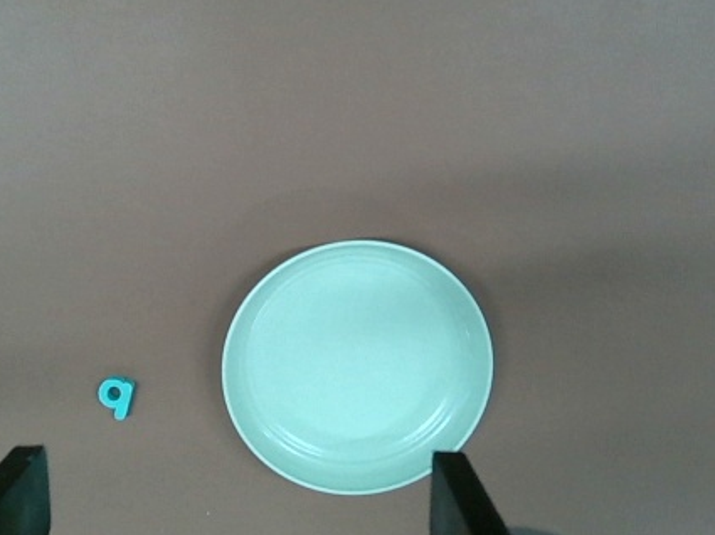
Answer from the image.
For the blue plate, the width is 0.197m.
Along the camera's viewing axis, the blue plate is 0.496m out.
